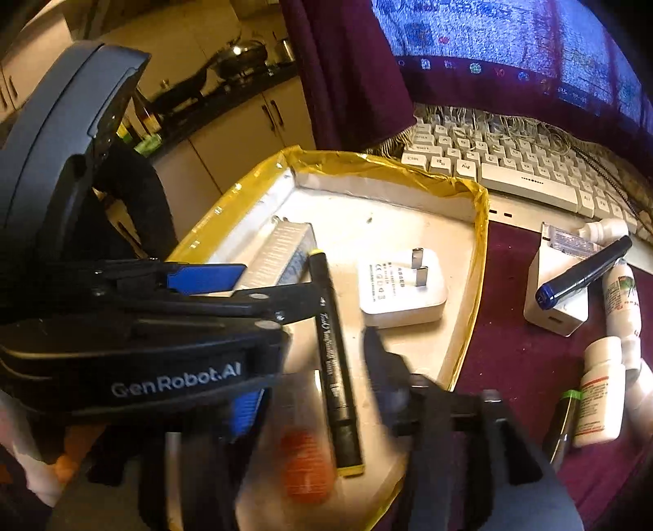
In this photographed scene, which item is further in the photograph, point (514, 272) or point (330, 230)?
point (330, 230)

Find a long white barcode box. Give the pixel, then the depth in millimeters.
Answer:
(282,253), 166 millimeters

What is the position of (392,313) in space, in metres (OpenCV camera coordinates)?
(0.041, 0.023, 0.127)

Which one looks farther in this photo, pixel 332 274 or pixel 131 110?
pixel 131 110

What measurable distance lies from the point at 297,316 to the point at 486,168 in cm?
20.2

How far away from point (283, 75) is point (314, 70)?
39.08 inches

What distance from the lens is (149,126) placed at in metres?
0.642

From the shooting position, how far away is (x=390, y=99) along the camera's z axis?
0.193m

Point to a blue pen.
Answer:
(580, 270)

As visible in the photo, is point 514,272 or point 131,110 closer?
point 514,272

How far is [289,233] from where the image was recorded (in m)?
0.175

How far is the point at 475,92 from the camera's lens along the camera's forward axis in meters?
0.168

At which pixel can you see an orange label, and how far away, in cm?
(306,462), 9.6 cm

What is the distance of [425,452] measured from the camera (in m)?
0.049

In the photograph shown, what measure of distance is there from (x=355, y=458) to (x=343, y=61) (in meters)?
0.296

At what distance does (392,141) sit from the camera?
0.219 m

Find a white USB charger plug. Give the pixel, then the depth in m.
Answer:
[400, 290], 0.130 m

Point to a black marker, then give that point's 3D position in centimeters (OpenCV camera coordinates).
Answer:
[335,351], at (1.1, 4.4, 13.0)

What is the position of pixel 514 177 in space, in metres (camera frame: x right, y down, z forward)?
(0.174, -0.079, 0.157)

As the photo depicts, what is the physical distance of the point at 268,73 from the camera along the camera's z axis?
0.967 meters

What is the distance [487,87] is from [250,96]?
916 mm

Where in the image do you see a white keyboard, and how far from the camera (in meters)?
(510, 172), 0.160 meters

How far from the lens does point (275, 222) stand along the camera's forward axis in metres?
0.227
